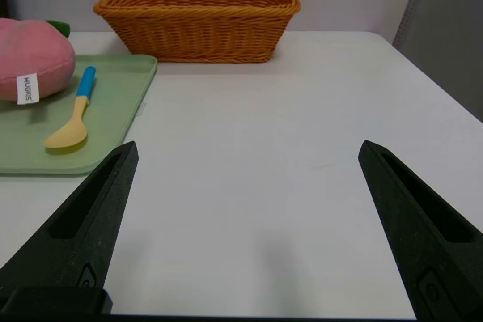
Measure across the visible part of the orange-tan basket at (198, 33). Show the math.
Physical size ≈ 24.5 cm
Edge pixels: (115, 31), (284, 31)
Size in the image = 284 - 115 = 169 px
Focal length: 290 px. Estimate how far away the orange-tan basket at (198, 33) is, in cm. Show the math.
Distance = focal length × physical size / size in the image = 290 × 24.5 / 169 = 42.0 cm
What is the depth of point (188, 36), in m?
0.423
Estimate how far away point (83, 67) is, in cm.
44.6
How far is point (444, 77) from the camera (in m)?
0.733
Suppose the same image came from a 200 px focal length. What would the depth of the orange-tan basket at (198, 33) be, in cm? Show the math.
Distance = focal length × physical size / size in the image = 200 × 24.5 / 169 = 29.0 cm
